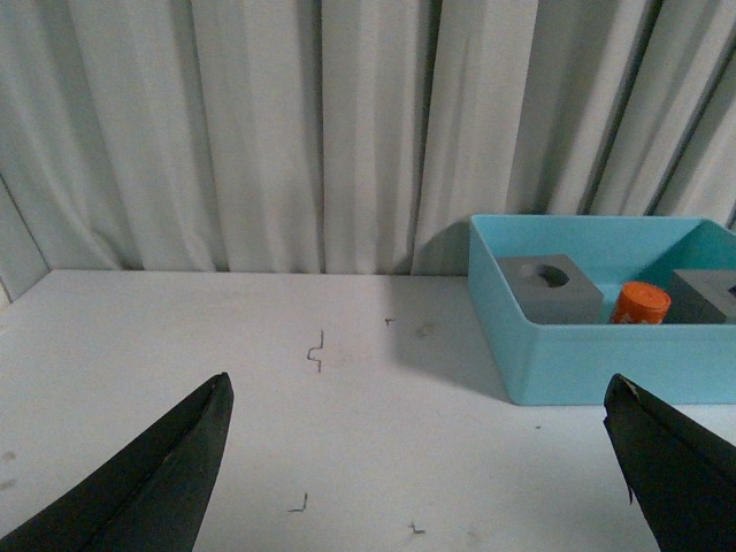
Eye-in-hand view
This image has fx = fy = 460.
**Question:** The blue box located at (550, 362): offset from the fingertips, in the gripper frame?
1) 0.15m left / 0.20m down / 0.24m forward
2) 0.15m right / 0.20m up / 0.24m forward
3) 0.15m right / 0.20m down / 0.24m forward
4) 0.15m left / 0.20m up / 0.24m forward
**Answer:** 3

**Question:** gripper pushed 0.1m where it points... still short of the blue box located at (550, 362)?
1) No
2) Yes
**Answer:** 2

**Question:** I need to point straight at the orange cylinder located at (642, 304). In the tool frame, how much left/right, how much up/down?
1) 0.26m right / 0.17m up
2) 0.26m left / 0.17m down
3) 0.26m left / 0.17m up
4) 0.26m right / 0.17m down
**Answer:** 4

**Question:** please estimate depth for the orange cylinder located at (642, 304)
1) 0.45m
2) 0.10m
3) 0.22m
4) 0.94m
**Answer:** 1

